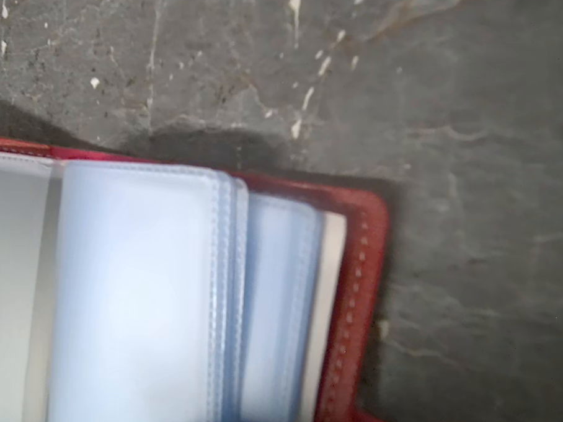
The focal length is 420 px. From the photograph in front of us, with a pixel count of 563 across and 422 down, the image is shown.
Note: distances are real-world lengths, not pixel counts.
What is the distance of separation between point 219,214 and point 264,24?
4.6 cm

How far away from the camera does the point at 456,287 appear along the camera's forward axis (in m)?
0.08

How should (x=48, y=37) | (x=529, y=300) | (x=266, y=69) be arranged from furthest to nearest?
(x=48, y=37) > (x=266, y=69) > (x=529, y=300)

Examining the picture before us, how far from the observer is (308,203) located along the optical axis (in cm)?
8.9

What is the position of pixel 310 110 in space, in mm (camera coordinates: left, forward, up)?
(-5, 97, 21)

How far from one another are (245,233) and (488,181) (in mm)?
45

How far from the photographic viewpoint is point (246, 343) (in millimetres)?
86

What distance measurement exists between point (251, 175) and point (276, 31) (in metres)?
0.03

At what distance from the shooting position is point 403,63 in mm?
90

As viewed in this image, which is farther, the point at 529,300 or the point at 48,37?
the point at 48,37

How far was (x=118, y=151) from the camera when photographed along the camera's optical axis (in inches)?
4.68

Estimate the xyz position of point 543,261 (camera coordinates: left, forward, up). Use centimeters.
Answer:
(-4.3, 8.0, -0.8)

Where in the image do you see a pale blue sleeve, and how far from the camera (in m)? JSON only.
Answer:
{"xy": [136, 313], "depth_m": 0.092}

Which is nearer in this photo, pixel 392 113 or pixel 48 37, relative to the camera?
pixel 392 113

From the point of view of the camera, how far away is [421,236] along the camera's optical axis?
0.09m

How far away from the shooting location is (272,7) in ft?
0.33

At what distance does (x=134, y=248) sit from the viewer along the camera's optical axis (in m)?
0.09

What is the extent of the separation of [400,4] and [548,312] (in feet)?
0.20
